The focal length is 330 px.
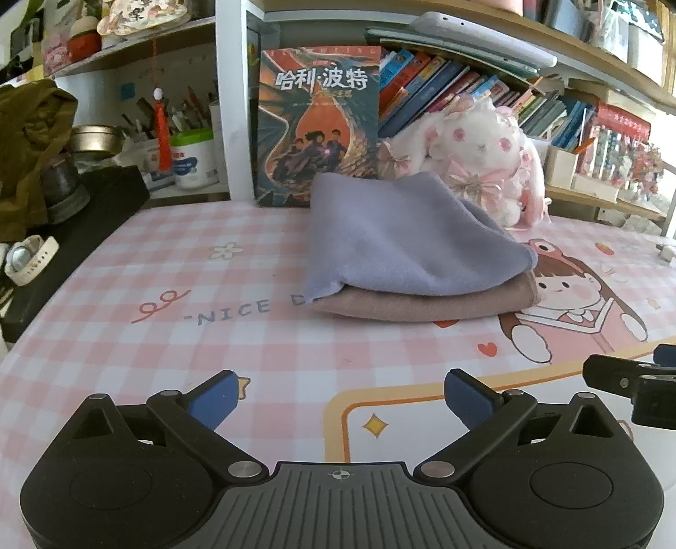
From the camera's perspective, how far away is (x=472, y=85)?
0.446 meters

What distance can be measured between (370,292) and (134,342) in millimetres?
195

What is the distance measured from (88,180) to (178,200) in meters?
0.173

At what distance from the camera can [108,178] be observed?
432mm

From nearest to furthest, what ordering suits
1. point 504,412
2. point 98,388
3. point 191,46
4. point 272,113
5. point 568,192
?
1. point 504,412
2. point 98,388
3. point 272,113
4. point 568,192
5. point 191,46

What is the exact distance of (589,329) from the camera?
0.243 metres

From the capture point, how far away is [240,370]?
0.213 m

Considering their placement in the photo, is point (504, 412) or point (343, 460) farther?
point (343, 460)

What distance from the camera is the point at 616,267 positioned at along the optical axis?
0.342 metres

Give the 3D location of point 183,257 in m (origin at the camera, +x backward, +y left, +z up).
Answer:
(-0.339, 0.172, 0.020)

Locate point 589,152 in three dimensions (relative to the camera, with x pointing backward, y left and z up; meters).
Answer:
(-0.471, -0.487, 0.247)

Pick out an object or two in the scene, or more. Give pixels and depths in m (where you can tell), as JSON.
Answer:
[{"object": "black box", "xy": [76, 236], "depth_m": 0.326}, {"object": "pink checked desk mat", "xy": [164, 333], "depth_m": 0.239}, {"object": "watch", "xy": [29, 258]}, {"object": "upright book", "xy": [319, 125], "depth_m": 0.398}, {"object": "folded mauve cloth", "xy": [429, 300], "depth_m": 0.245}, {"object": "folded lilac cloth", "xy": [398, 240], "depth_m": 0.269}]

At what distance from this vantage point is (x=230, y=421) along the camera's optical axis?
0.178m

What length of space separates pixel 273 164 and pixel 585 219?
0.626 metres

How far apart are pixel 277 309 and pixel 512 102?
1.738 ft

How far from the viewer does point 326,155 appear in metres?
0.409

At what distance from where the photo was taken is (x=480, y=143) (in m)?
0.370

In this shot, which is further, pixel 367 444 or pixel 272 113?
pixel 272 113
